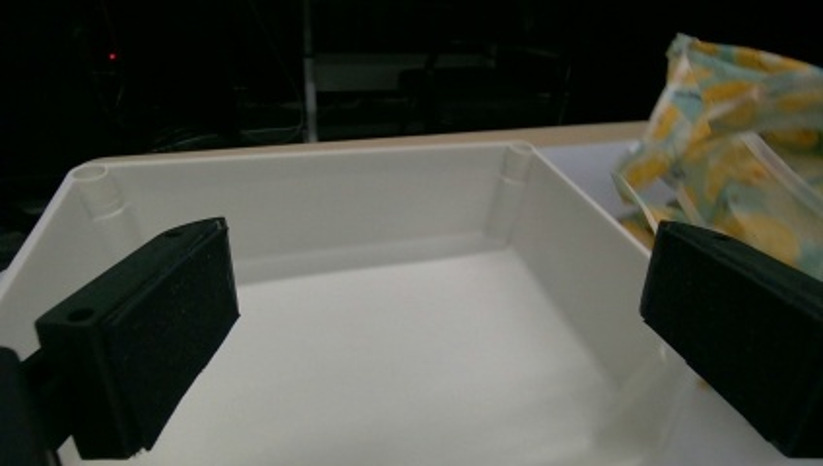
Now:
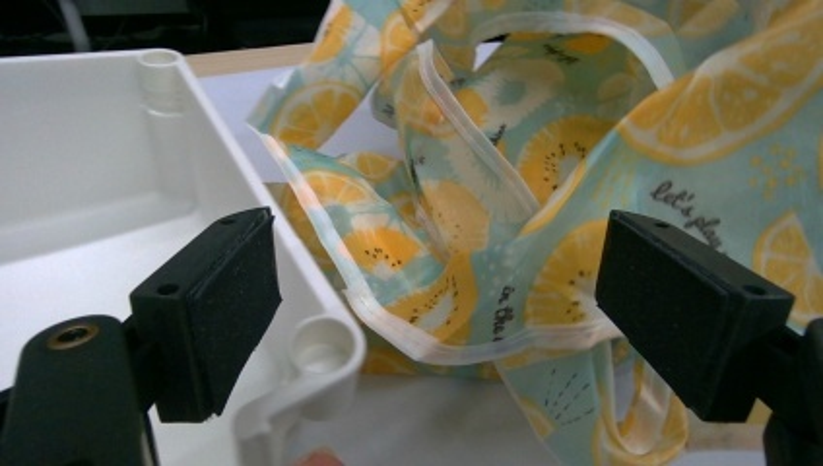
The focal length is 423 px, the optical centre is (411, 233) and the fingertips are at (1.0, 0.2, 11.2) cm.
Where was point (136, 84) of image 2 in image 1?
[501, 163]
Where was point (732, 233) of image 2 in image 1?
out of view
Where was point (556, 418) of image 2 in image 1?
out of view
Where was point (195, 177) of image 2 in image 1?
[516, 224]
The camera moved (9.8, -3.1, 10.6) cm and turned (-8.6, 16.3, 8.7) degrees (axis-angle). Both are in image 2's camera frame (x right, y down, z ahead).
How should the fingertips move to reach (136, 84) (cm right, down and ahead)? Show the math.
In image 1: (501, 163)
Lens distortion: small
Corrected for the turn = (501, 163) rotated by (8.6, -16.3, -8.7) degrees = (364, 93)
Disparity in x = 364 - 136 = 228 px
Pixels from centre = 364 - 411 = -47 px
Depth = (focal length * move right - pixels from centre * move ahead) / disparity = (423 * 9.8 - (-47) * 10.6) / 228 = (4145.4 - (-498.2)) / 228 = 4643.6 / 228 = 20.4 cm
Right of the camera: about -13.4 cm
Down from the camera: about -7.3 cm
Offset = (right, down, depth) - fingertips = (-13.4, -7.3, 20.4) - (1.0, 0.2, 11.2) = (-14.4, -7.5, 9.2) cm
Between the fingers? no
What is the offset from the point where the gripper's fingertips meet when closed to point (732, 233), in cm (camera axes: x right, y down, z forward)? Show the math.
In image 1: out of view, so can't triangulate
Depth by eye: about 12.0 cm
Right of the camera = (x - centre x) * depth / focal length = (732 - 411) * 12.0 / 423 = 9.1 cm
Down from the camera = (y - centre y) * depth / focal length = (233 - 233) * 12.0 / 423 = 0.0 cm
Offset = (right, down, depth) - fingertips = (9.1, 0.0, 12.0) - (1.0, 0.2, 11.2) = (8.1, -0.2, 0.8) cm
Between the fingers? no
